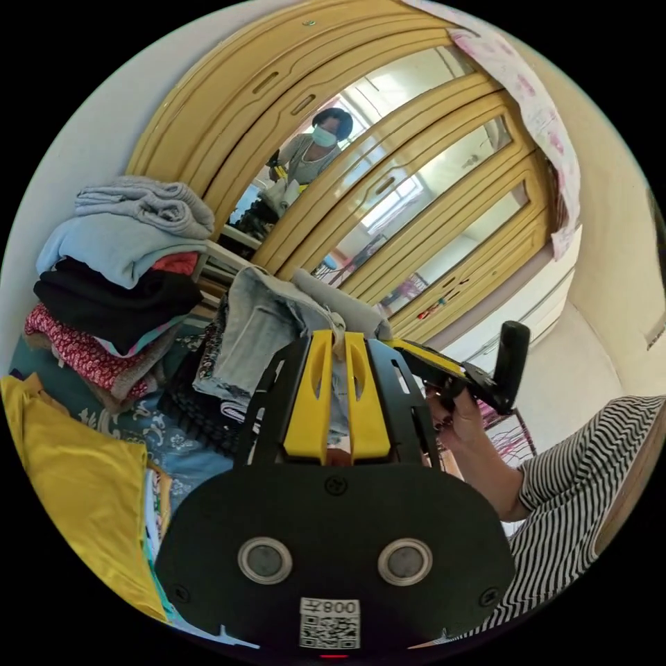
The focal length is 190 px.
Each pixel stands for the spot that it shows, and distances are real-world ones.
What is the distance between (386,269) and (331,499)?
121.0 centimetres

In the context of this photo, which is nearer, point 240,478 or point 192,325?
point 240,478

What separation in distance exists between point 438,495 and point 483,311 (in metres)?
2.019

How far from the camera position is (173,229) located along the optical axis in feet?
1.224

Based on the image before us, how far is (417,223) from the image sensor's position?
0.930 meters

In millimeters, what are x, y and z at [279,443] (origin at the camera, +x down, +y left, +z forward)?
(38, 20, 63)

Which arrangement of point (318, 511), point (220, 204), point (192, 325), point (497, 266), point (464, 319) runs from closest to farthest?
point (318, 511) < point (220, 204) < point (192, 325) < point (497, 266) < point (464, 319)

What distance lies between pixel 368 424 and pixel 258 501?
0.047m

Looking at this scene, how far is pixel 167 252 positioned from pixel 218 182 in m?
0.428

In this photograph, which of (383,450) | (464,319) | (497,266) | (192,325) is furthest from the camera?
(464,319)

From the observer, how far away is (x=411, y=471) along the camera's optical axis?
50 millimetres

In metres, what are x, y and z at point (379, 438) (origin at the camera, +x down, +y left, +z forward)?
(0.037, -0.016, 0.065)

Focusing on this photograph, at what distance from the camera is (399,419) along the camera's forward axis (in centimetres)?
7.0

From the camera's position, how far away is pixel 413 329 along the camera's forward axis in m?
1.629

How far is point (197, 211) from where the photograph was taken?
1.539ft

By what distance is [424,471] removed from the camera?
0.049 meters

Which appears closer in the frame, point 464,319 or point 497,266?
point 497,266

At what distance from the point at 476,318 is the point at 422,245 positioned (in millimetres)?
1018

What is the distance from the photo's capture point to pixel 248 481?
46 millimetres

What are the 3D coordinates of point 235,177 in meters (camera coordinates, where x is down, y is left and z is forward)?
(-0.682, 0.421, 0.598)

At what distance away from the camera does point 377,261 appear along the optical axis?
1071 mm

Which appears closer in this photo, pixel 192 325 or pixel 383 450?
pixel 383 450

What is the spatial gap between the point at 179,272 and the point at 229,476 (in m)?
0.754
